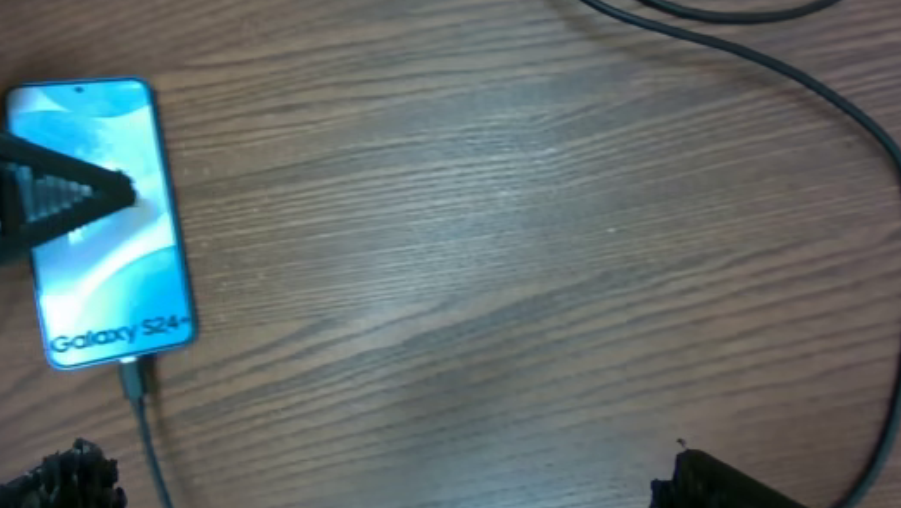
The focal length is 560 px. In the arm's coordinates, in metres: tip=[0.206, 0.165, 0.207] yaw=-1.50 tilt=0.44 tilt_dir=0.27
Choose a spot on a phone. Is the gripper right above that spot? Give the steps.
Phone: at (113, 284)
Going straight down, the gripper lands at: (438, 338)
Error right in the image ≈ -0.182 m
Error up in the image ≈ 0.028 m
Image right, in the arm's axes = (cos(yaw), sin(yaw)) = (cos(-1.50), sin(-1.50)) = (0.071, -0.997)
Image up, in the arm's axes = (-sin(yaw), cos(yaw)) = (0.997, 0.071)
Move = error right * image right + error up * image up = -0.182 * (0.071, -0.997) + 0.028 * (0.997, 0.071) = (0.015, 0.183) m
Target = tip + move = (0.206, 0.165) + (0.015, 0.183) = (0.221, 0.348) m
Length of the move = sqrt(0.015^2 + 0.183^2) = 0.184 m
Lined up (within 0.02 m)? 0.184 >= 0.02, so no
